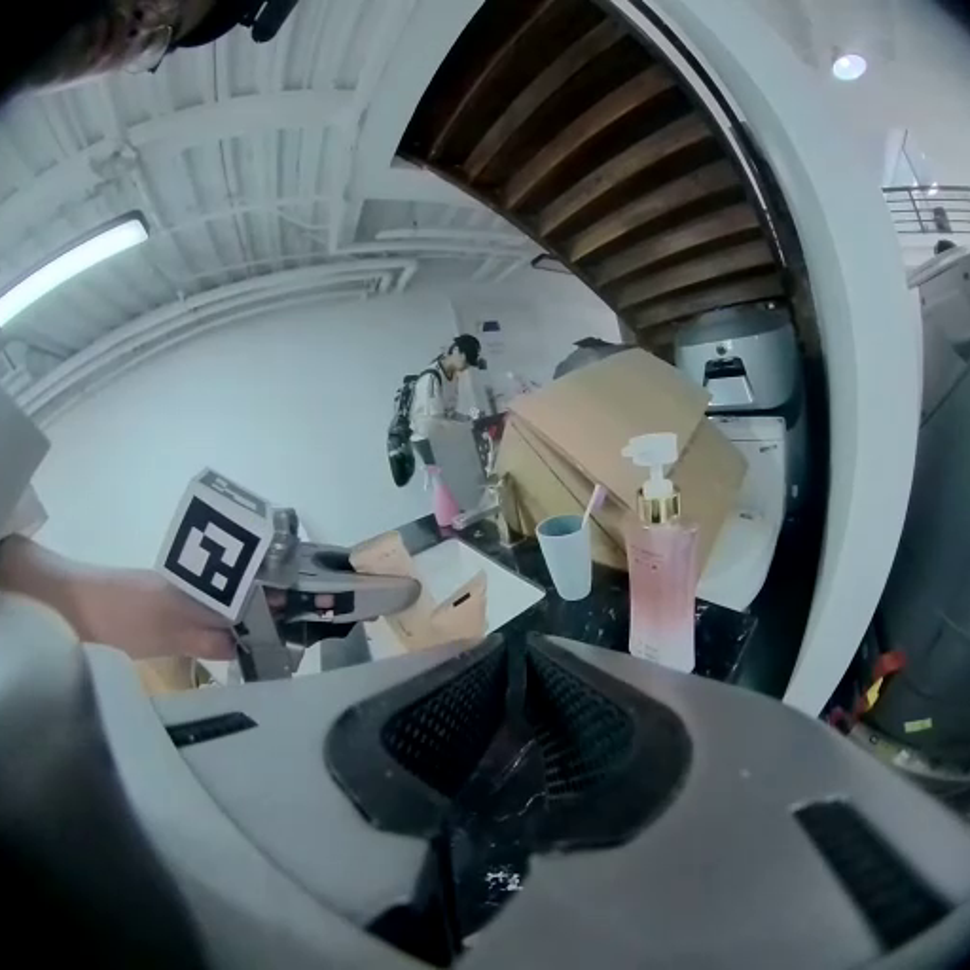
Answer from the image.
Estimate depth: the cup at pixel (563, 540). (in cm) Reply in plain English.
The cup at pixel (563, 540) sits 39.9 cm from the camera.

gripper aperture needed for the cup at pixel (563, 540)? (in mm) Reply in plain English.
The cup at pixel (563, 540) is approximately 68 mm in width.

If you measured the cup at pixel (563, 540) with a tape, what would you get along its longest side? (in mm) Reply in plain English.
The actual length of the cup at pixel (563, 540) is close to 134 mm.

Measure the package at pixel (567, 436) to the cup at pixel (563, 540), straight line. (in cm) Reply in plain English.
A string stretched from the package at pixel (567, 436) to the cup at pixel (563, 540) would measure 16.0 cm.

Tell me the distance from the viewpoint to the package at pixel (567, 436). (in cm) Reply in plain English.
The camera sees the package at pixel (567, 436) at a depth of 43.4 cm.

